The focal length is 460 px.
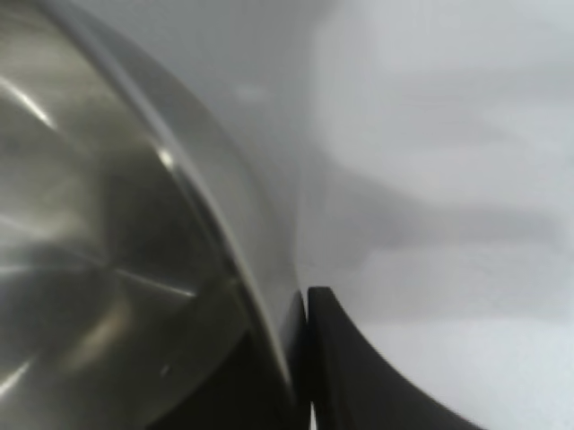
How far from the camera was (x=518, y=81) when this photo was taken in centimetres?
12.7

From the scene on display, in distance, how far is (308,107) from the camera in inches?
5.78

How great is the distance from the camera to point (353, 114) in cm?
14.2

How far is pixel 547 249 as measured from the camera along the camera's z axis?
130 millimetres

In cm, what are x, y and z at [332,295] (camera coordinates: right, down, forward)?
(1.0, 2.2, 11.1)

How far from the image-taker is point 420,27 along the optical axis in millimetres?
133

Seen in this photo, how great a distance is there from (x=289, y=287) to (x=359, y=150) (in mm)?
52

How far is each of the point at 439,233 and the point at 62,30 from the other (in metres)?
0.154

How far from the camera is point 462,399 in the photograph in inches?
5.62

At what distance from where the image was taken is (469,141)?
0.436 ft

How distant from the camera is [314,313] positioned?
0.334 feet

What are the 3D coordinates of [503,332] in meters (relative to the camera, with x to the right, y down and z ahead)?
(0.063, 0.038, 0.136)

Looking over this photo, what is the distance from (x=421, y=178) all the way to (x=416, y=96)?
0.080 ft

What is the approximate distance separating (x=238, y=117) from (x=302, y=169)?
0.093ft

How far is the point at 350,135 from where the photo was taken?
0.143 metres

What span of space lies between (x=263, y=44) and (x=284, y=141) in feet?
0.105

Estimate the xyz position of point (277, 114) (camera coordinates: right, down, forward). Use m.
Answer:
(-0.004, -0.030, 0.151)

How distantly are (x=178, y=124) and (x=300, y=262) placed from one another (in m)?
0.067
